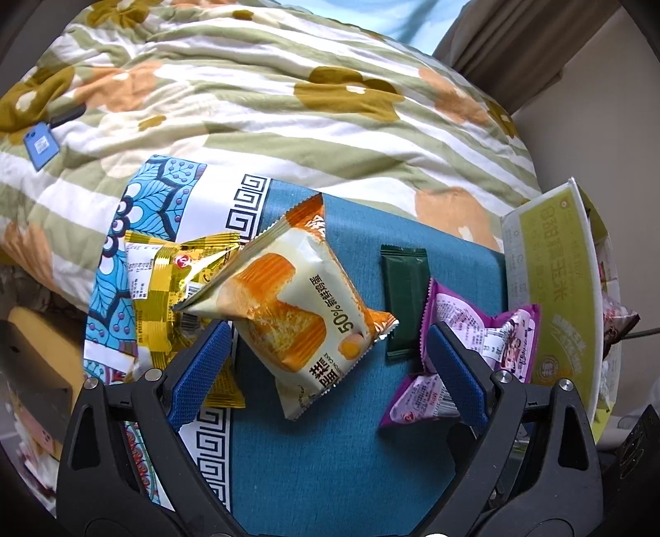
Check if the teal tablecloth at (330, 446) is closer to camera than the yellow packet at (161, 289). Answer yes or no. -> No
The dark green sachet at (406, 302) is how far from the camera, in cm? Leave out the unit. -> 20
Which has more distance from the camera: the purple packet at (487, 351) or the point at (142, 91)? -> point at (142, 91)
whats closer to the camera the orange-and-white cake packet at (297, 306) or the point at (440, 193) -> orange-and-white cake packet at (297, 306)
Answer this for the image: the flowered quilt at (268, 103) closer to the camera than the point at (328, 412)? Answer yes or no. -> No
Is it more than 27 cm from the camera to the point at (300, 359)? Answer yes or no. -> No
